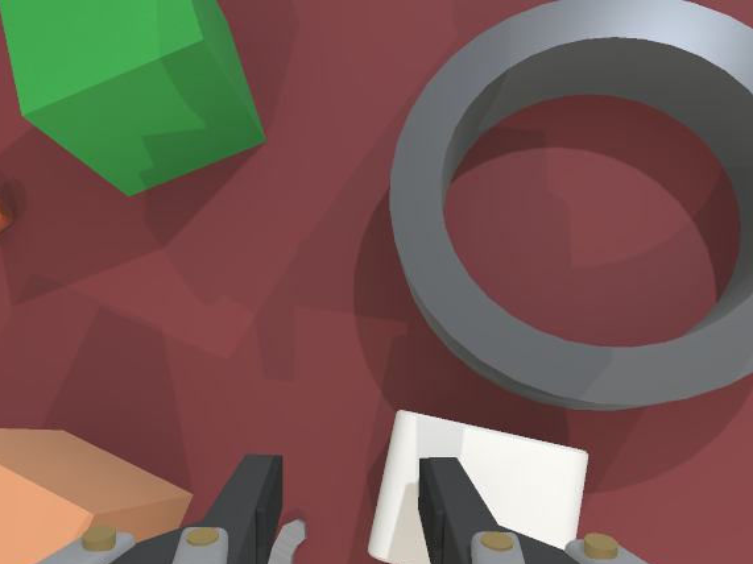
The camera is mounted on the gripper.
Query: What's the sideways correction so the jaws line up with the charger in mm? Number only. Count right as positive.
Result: 32
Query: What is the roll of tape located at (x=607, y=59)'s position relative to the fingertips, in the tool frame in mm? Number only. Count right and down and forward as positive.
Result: 65, -96, 40
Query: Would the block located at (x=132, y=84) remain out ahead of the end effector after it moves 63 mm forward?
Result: no
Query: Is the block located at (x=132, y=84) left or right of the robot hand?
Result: left
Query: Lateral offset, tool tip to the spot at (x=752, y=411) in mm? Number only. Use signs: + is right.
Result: 97
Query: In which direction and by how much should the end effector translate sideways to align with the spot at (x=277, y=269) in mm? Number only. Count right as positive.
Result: -21
